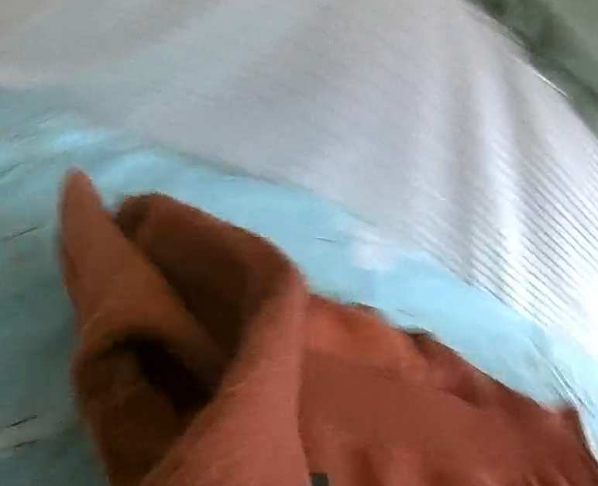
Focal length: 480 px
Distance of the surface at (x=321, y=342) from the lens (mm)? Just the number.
308
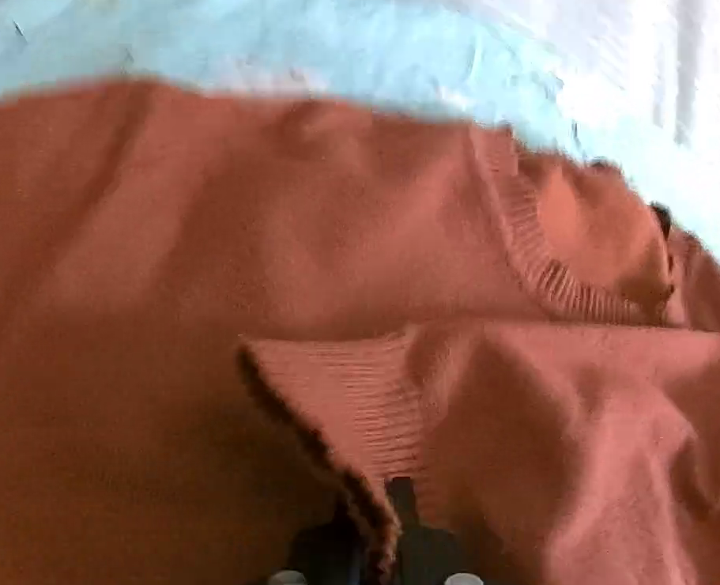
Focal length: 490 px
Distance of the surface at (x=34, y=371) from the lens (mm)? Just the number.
119
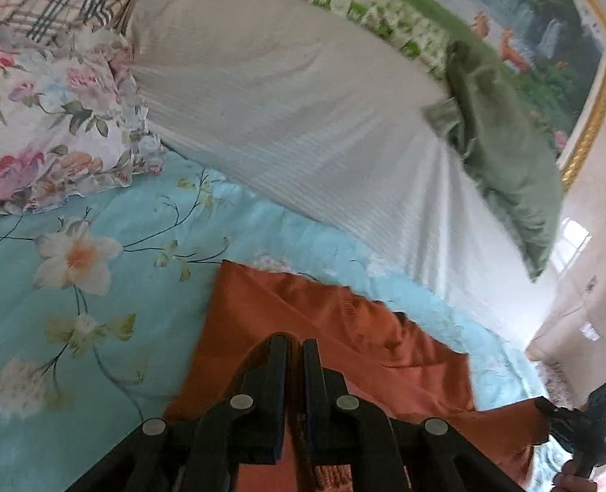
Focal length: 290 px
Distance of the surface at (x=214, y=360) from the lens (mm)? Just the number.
222
